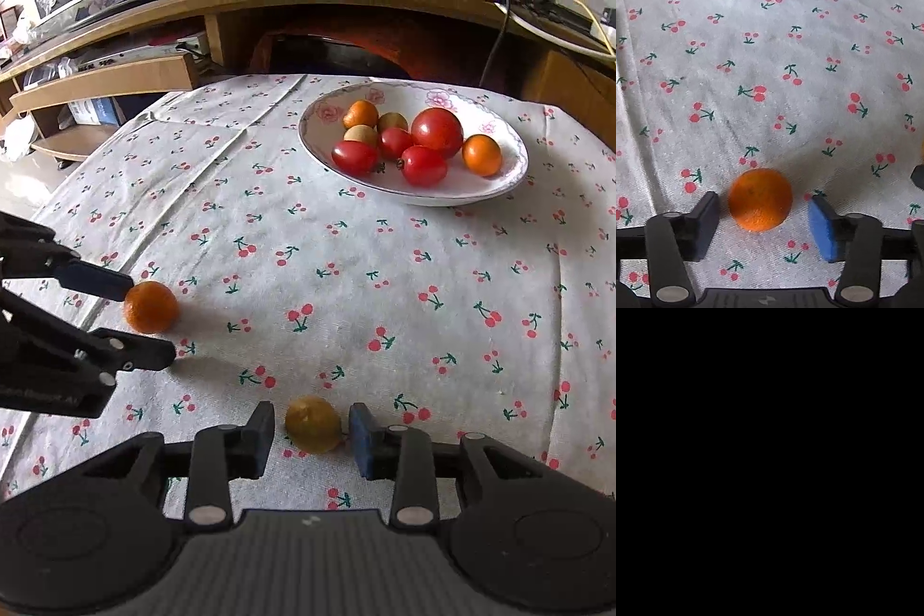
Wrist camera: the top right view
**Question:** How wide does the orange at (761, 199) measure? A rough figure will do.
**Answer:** The width across the orange at (761, 199) works out to 3 centimeters.

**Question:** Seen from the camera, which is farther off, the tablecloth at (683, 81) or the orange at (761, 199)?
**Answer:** Between the tablecloth at (683, 81) and the orange at (761, 199), the more distant from the lens is the tablecloth.

